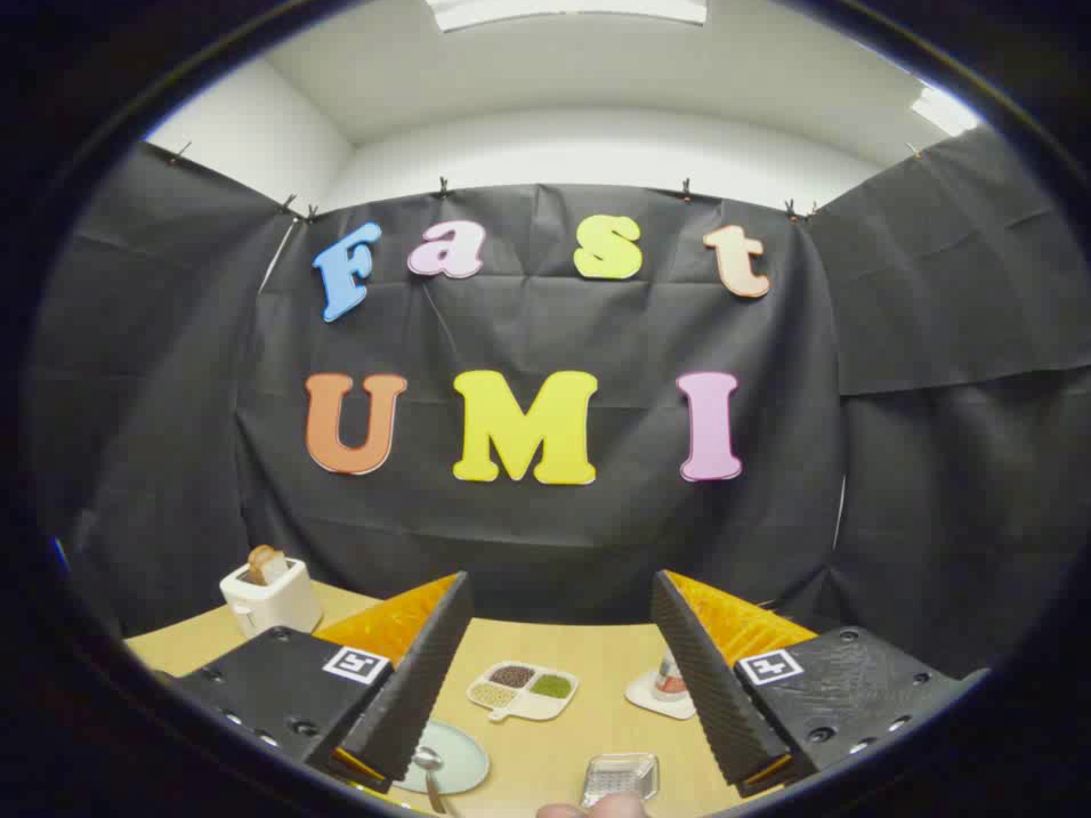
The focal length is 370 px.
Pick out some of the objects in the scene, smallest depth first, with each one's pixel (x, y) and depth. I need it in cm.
orange letter U: [326, 391], 82.3 cm
blue letter F: [338, 265], 85.0 cm
yellow letter M: [556, 420], 86.6 cm
purple letter I: [711, 458], 86.8 cm

